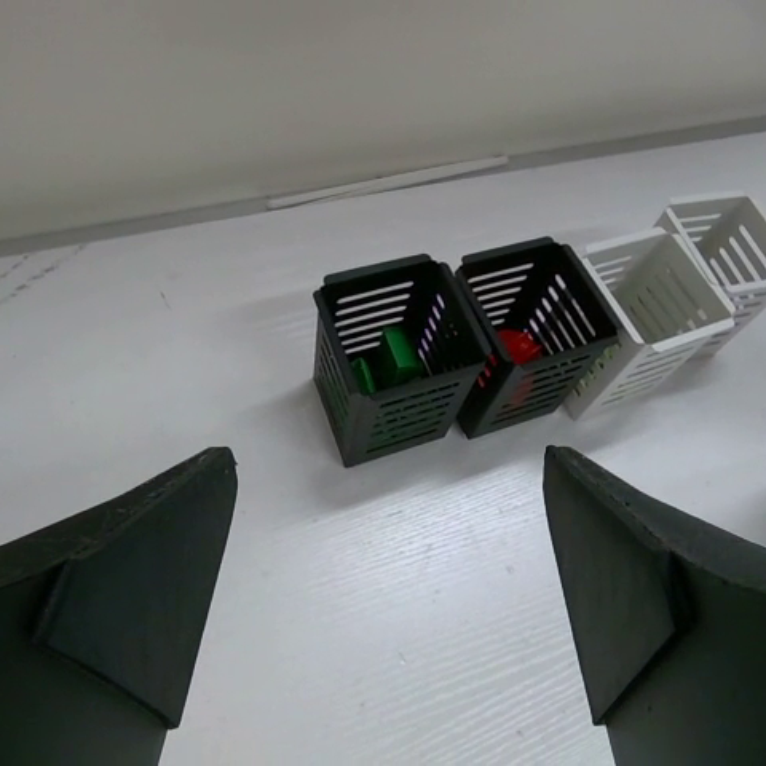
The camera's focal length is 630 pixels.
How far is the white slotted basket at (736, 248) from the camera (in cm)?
46.8
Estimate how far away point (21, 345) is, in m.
0.422
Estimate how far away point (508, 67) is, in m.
0.526
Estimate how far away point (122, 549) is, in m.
0.093
